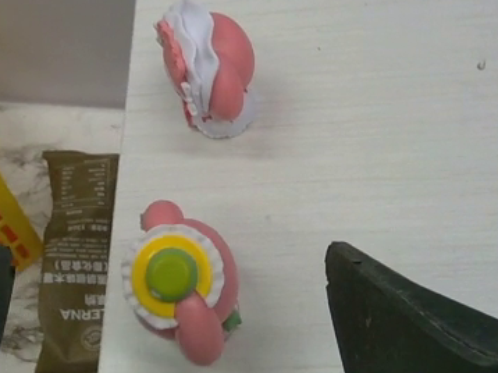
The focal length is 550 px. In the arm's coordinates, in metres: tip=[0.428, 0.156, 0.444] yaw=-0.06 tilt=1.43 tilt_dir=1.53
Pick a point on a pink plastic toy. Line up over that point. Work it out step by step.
Pink plastic toy: at (180, 272)
Spot straight below the gripper: (180, 290)
Error right in the picture ≈ 0.000 m
Error up in the picture ≈ 0.006 m
Picture right, in the arm's axes = (cos(yaw), sin(yaw)) = (cos(-0.06), sin(-0.06)) = (0.998, -0.060)
Picture up, in the arm's axes = (-sin(yaw), cos(yaw)) = (0.060, 0.998)
Move = error right × picture right + error up × picture up = 0.000 × (0.998, -0.060) + 0.006 × (0.060, 0.998) = (0.000, 0.006) m
Target = tip + move = (0.428, 0.156) + (0.000, 0.006) = (0.428, 0.162) m
Distance to move = √(0.000² + 0.006²) = 0.006 m
Lined up already (within 0.02 m)? 0.006 < 0.02, so yes
